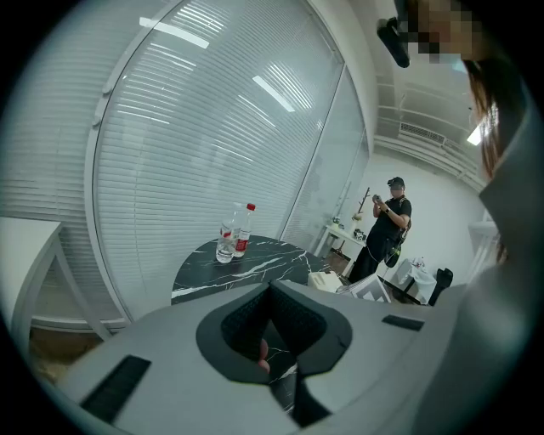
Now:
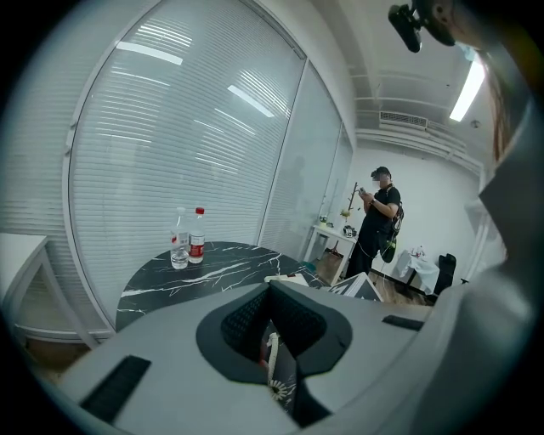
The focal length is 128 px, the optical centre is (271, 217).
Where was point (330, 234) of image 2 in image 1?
[341, 235]
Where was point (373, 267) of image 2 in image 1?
[377, 271]
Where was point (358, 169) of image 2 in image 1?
[371, 175]
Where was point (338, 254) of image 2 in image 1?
[343, 255]
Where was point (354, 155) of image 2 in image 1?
[370, 160]
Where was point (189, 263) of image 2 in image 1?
[233, 257]
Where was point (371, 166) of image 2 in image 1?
[387, 175]
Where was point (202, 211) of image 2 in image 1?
[253, 207]
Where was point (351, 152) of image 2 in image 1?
[367, 157]
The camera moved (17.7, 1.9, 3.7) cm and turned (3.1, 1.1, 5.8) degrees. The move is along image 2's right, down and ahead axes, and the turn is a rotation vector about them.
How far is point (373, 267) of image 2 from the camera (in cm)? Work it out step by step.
In image 1: (377, 271)
Lens distortion: too large to triangulate
Depth by eye ≈ 220.4 cm
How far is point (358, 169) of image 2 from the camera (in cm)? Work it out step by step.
In image 1: (371, 175)
Lens distortion: too large to triangulate
Depth by eye ≈ 232.4 cm
